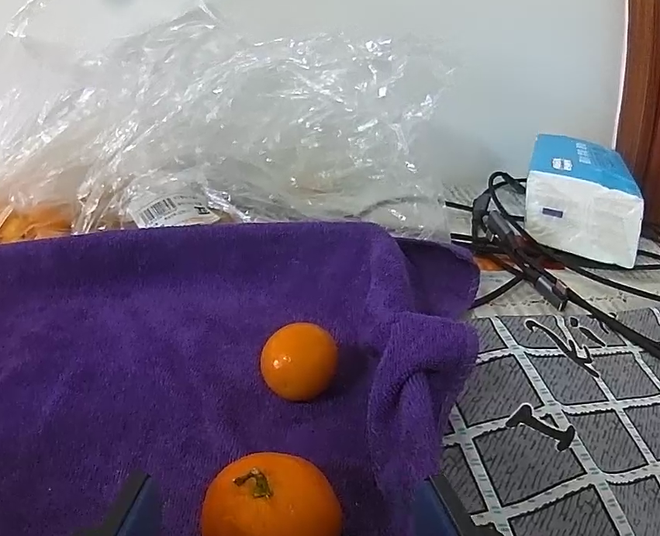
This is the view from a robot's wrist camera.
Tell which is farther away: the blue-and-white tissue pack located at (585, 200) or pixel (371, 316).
the blue-and-white tissue pack located at (585, 200)
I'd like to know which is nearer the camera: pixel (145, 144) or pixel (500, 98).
pixel (145, 144)
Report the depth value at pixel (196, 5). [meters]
around 0.337 metres
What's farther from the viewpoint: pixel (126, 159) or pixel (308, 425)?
pixel (126, 159)
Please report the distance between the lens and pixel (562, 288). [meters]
around 0.259 metres
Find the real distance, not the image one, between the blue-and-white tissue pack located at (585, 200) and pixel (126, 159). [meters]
around 0.322 metres
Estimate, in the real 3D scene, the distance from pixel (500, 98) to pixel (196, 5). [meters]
around 0.278 metres
